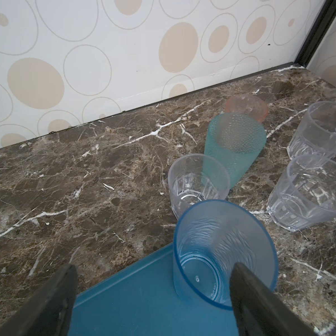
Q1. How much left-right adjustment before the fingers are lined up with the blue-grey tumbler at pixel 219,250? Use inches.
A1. Maybe 3.5 inches to the right.

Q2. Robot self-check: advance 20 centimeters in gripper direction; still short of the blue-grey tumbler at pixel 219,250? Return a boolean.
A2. false

